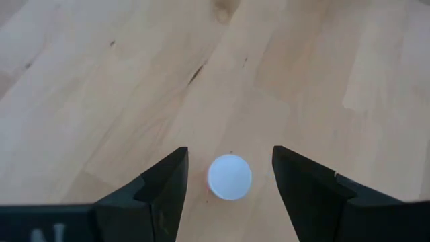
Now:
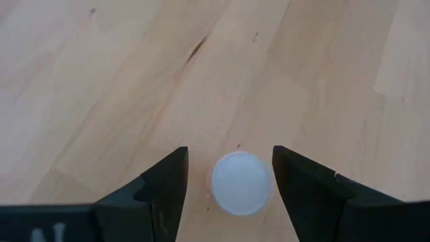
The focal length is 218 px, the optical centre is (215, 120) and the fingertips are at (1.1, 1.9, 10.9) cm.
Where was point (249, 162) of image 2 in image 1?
[237, 162]
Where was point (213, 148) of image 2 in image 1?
[210, 152]
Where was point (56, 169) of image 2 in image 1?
[86, 171]
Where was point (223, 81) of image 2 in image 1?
[218, 98]
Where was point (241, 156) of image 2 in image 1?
[230, 158]
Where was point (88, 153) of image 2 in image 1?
[111, 158]
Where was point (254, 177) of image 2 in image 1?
[241, 173]
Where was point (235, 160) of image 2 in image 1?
[225, 160]
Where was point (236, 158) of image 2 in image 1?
[226, 159]
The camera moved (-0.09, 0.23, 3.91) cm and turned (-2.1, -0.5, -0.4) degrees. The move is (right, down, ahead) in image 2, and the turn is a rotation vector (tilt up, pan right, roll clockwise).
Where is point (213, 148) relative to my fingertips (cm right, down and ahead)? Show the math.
In image 1: (210, 152)
Lens distortion: small
Corrected for the turn = (210, 152) rotated by (2.1, 0.5, 0.4) degrees = (212, 144)
Disparity in y = 144 - 148 = -4 px, too small to triangulate
Depth ≈ 15.5 cm
Right of the camera = (x - centre x) × depth / focal length = (213 - 215) × 15.5 / 218 = -0.1 cm
Down from the camera = (y - centre y) × depth / focal length = (148 - 120) × 15.5 / 218 = 2.0 cm
From the fingertips = (right, down, depth) - fingertips = (-0.1, 2.0, 15.5) - (1.1, 1.9, 10.9) = (-1.2, 0.1, 4.6) cm
Between the fingers? no
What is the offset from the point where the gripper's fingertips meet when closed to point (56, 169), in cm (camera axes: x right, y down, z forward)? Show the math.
In image 1: (86, 171)
Lens distortion: small
Corrected for the turn = (86, 171) rotated by (2.1, 0.5, 0.4) degrees = (89, 162)
Disparity in x = 89 - 56 = 33 px
Pixels from centre = 89 - 215 = -126 px
Depth = (focal length × move right - pixels from centre × move ahead) / disparity = (218 × (-0.09) - (-126) × 3.91) / 33 = (-19.62 - (-492.66)) / 33 = 473.04 / 33 = 14.3 cm
Right of the camera ≈ -10.6 cm
Down from the camera ≈ 3.3 cm
From the fingertips = (right, down, depth) - fingertips = (-10.6, 3.3, 14.3) - (1.1, 1.9, 10.9) = (-11.7, 1.4, 3.4) cm
Between the fingers? no
